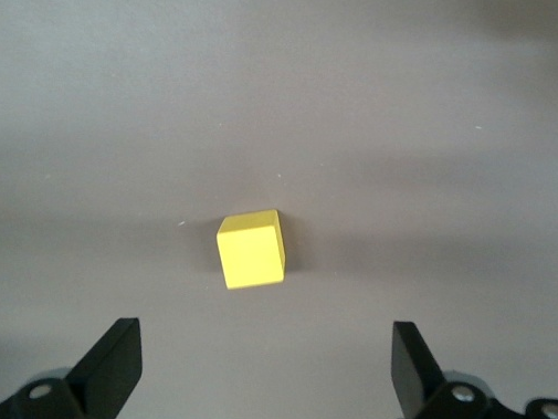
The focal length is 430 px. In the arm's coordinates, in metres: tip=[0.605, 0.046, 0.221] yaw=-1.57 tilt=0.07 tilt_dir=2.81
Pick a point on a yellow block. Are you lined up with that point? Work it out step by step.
Yellow block: pixel (250, 245)
Going straight down, the gripper lands at: (290, 193)
Error right in the picture ≈ -0.033 m
Error up in the picture ≈ -0.033 m
Picture right, in the arm's axes = (cos(yaw), sin(yaw)) = (cos(-1.57), sin(-1.57)) = (0.001, -1.000)
Picture up, in the arm's axes = (-sin(yaw), cos(yaw)) = (1.000, 0.001)
Move = error right × picture right + error up × picture up = -0.033 × (0.001, -1.000) + (-0.033) × (1.000, 0.001) = (-0.033, 0.033) m
New position = tip + move = (0.605, 0.046) + (-0.033, 0.033) = (0.572, 0.079) m
Length of the move = √((-0.033)² + 0.033²) = 0.047 m
Lined up (within 0.02 m)? 0.047 ≥ 0.02, so no
